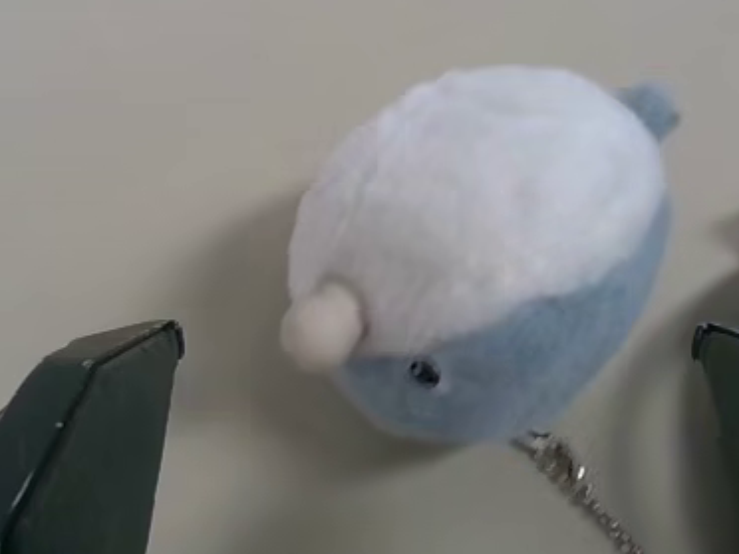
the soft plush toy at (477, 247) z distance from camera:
0.124 m
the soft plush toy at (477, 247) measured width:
0.065 m
